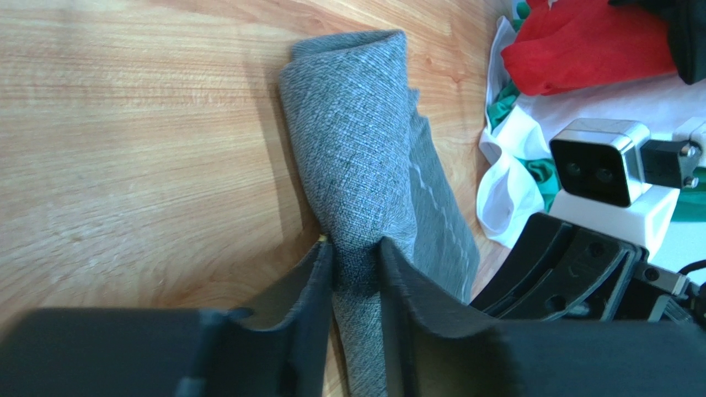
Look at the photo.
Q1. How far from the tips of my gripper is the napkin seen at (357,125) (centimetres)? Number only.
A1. 5.0

